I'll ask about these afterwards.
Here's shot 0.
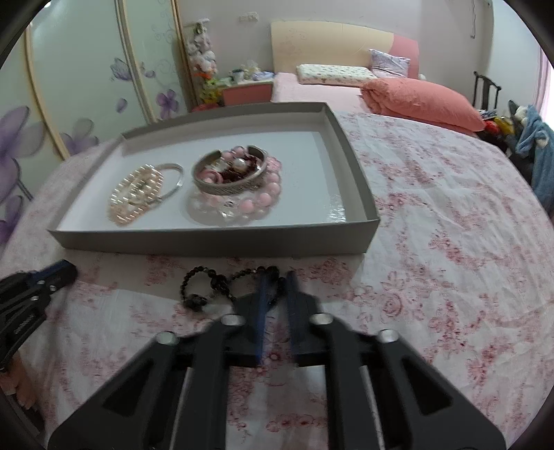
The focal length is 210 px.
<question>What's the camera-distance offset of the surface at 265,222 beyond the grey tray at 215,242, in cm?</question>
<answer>Approximately 3.4 cm</answer>
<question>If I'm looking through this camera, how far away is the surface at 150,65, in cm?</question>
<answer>Approximately 106.6 cm</answer>
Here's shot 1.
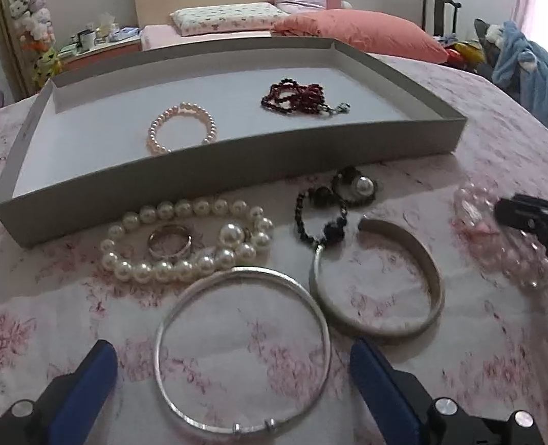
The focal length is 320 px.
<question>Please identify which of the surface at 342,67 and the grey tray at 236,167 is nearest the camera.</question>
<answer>The grey tray at 236,167</answer>
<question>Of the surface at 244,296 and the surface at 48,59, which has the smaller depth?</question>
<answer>The surface at 244,296</answer>
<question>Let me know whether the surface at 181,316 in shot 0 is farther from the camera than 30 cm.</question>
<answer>No</answer>
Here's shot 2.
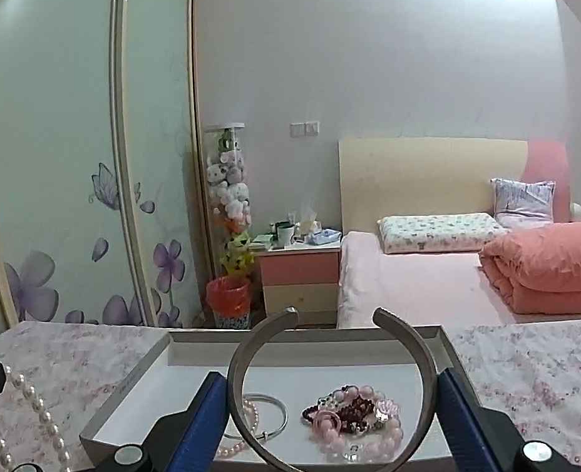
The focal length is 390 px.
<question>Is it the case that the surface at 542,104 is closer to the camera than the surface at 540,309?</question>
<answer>No</answer>
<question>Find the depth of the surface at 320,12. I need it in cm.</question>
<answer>Approximately 213.2 cm</answer>
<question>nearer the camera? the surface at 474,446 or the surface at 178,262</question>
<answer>The surface at 474,446</answer>
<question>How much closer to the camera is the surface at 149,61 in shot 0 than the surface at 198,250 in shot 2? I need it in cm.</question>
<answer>134.5 cm</answer>
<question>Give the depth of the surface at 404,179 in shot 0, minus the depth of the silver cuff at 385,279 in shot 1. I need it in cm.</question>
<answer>4.3 cm</answer>
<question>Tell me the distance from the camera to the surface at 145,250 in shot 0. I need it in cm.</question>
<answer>Approximately 14.0 cm</answer>
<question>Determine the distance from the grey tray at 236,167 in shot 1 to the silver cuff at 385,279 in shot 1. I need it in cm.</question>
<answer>Approximately 9.3 cm</answer>
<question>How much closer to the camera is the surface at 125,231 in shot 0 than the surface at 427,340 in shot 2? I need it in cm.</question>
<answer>28.0 cm</answer>
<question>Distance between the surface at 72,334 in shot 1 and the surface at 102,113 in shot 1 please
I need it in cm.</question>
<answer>Approximately 20.3 cm</answer>
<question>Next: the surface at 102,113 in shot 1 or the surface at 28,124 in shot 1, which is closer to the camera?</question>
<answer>The surface at 28,124 in shot 1</answer>
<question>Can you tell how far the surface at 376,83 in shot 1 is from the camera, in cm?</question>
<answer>Approximately 30.0 cm</answer>
